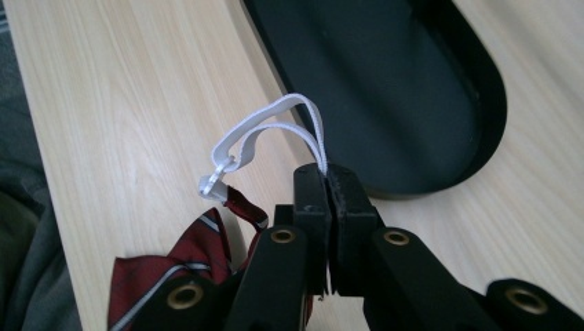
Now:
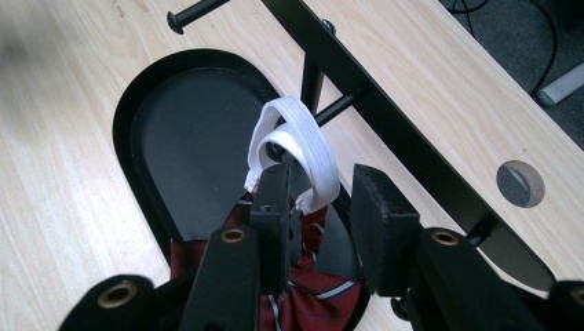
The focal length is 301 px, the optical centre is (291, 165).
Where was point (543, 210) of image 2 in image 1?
out of view
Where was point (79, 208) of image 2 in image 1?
[185, 38]
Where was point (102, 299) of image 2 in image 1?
on the gripper
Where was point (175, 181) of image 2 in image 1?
[284, 25]
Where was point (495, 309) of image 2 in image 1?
on the gripper
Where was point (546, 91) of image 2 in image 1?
out of view
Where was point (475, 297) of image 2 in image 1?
on the gripper
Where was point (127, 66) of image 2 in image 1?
out of view
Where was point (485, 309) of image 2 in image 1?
on the gripper
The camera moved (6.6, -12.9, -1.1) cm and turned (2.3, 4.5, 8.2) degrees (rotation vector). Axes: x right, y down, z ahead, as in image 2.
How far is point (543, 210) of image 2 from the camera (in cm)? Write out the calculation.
Match in image 1: out of view, so can't triangulate
Depth ≈ 29.2 cm
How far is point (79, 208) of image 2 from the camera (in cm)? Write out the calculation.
Match in image 1: (185, 38)
Lens distortion: small
With the camera's turn undone = (185, 38) rotated by (-2.3, -4.5, -8.2) degrees = (143, 66)
Shift in y = 66 - 208 = -142 px
Pixels from centre = 66 - 165 = -99 px
Depth = (focal length · move down - pixels from centre · move ahead) / shift = (301 · (-12.9) - (-99) · (-1.1)) / (-142) = (-3882.9 - 108.9) / (-142) = -3991.8 / (-142) = 28.1 cm
